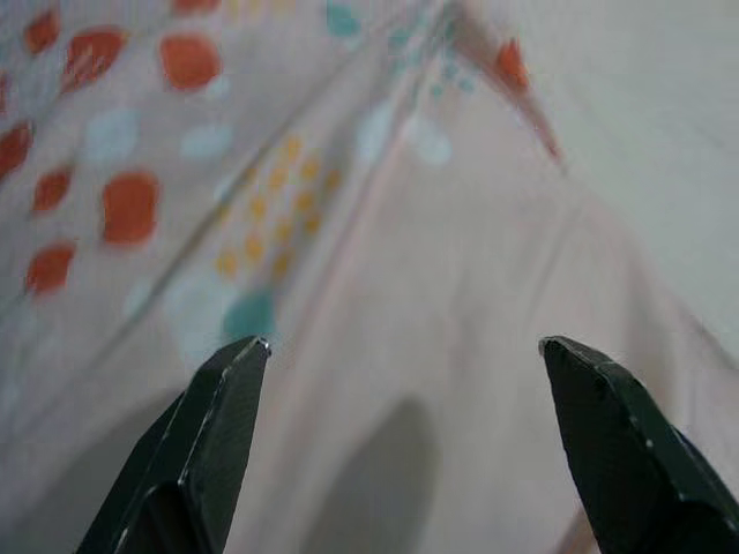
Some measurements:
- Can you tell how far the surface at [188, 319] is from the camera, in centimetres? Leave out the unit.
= 13.0
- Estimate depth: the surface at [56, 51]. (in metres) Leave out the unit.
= 0.182
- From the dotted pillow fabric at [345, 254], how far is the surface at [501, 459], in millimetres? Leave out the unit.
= 75
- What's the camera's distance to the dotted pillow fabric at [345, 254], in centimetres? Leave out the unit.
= 14.8
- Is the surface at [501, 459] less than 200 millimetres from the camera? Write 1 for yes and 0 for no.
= 1
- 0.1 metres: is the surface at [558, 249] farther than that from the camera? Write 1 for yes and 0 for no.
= 1
